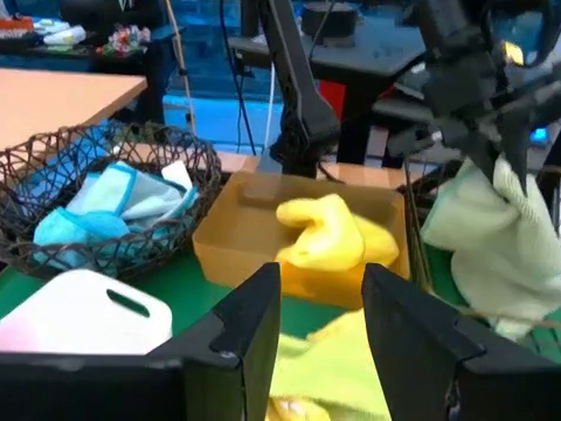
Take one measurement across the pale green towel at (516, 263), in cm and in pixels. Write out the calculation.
True size ≈ 16.5 cm
Endpoints: (456, 176), (550, 312)
Apparent size = √((550 - 456)² + (312 - 176)²) = 165 px
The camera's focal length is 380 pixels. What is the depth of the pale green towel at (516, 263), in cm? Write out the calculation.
Depth = focal length · true size / apparent size = 380 · 16.5 / 165 = 38.0 cm
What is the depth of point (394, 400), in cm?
8.0
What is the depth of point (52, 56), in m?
1.760
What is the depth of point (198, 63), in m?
3.195
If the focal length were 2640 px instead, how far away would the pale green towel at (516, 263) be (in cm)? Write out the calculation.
Depth = focal length · true size / apparent size = 2640 · 16.5 / 165 = 264.0 cm
